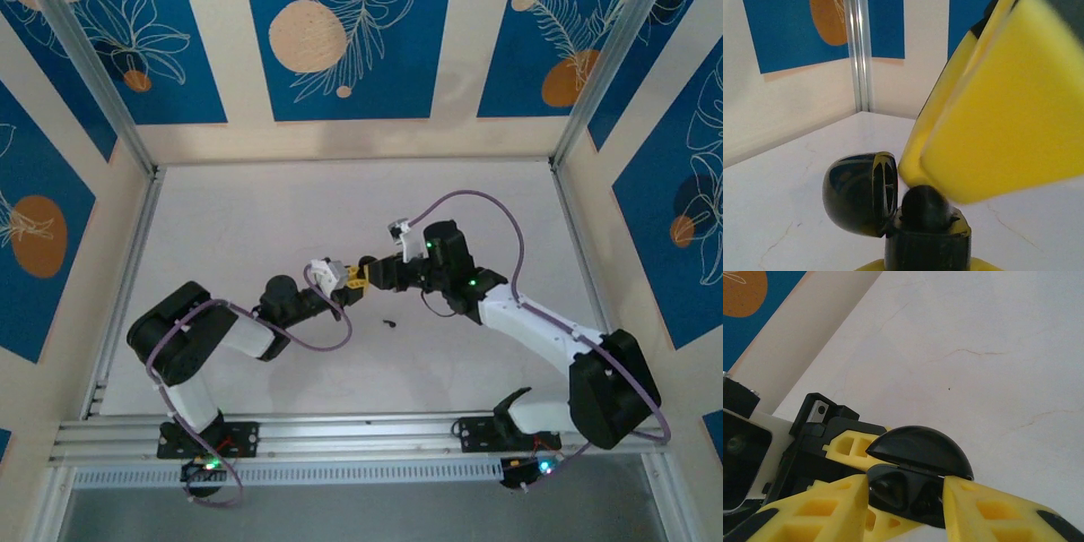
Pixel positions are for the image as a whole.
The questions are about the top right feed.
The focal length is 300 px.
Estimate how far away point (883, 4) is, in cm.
69.1
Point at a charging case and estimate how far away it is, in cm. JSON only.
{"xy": [926, 270], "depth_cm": 6.4}
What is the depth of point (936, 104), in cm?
10.5
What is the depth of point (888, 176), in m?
0.084
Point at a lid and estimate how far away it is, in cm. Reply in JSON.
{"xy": [859, 194], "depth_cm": 6.6}
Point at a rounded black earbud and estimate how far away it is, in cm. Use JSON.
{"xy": [926, 207], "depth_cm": 6.9}
